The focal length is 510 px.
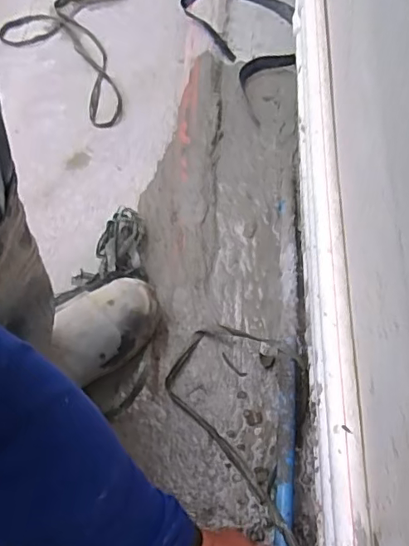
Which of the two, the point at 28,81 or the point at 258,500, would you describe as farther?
the point at 28,81

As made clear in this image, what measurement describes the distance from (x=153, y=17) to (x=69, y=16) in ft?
0.514

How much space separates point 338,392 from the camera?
37.8 cm

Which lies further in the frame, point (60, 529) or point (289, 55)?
point (289, 55)

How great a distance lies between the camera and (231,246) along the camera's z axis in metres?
0.794

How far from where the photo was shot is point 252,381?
26.34 inches

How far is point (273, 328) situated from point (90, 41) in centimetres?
67.0

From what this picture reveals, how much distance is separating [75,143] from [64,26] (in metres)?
0.271

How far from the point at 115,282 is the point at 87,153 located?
30.9 cm

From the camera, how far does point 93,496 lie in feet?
1.140

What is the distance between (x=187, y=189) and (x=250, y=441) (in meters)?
0.409

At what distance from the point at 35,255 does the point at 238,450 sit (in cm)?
32.6

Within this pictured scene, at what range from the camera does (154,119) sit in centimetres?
96.9

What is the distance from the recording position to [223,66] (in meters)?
0.996

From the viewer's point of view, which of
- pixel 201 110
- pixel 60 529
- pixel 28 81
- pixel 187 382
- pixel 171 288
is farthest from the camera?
pixel 28 81

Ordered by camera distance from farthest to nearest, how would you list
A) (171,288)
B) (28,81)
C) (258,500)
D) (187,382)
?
(28,81)
(171,288)
(187,382)
(258,500)

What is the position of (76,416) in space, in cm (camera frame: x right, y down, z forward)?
(-8.4, 9.6, 34.1)

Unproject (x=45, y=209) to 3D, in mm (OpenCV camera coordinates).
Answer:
(-249, -94, 881)

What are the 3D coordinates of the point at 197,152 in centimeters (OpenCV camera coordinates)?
(-0.8, -19.4, 90.0)

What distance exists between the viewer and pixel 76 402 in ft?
1.134

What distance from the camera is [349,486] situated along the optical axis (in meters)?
0.338

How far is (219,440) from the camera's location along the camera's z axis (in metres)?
0.630

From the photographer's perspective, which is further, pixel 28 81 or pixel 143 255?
pixel 28 81
